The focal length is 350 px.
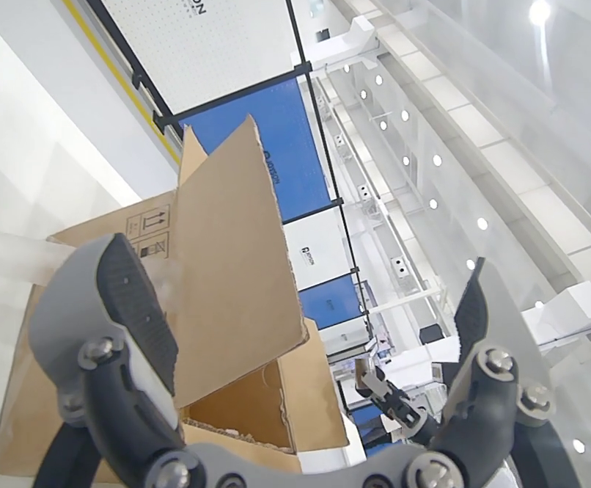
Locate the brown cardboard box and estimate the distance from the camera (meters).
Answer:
[230, 240], 0.277 meters

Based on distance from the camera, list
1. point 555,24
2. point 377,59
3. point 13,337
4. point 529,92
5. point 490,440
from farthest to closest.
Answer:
point 377,59
point 529,92
point 555,24
point 13,337
point 490,440

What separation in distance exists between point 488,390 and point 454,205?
22.515ft

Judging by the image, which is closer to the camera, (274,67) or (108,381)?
(108,381)

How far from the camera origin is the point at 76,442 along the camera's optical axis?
0.080 m

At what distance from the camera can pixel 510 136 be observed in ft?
17.367

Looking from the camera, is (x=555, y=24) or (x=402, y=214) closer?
(x=555, y=24)

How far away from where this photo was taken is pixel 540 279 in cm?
496.2

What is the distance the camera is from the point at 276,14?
2.152 metres

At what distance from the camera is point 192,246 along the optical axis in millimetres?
304

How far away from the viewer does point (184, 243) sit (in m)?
0.313

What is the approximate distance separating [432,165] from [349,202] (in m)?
1.755

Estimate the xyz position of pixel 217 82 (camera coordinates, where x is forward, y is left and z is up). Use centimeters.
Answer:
(241.2, 53.9, 111.8)

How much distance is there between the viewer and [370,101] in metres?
7.912

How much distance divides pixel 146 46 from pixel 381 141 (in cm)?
648.2

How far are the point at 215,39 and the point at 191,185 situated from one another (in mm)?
2269

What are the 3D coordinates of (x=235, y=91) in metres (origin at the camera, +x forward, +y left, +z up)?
(2.493, 0.425, 1.092)

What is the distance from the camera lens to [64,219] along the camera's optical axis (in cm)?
42.2
